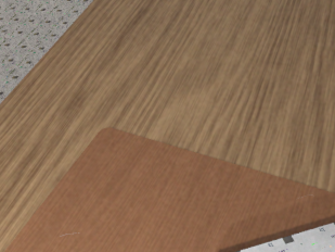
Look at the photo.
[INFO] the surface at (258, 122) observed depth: 516 mm.
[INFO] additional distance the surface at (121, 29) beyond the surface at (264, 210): 307 mm.
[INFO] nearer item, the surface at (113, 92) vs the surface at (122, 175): The surface at (122, 175).
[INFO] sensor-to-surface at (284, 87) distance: 554 mm.
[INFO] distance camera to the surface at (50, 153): 533 mm.
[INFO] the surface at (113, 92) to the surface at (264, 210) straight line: 300 mm.
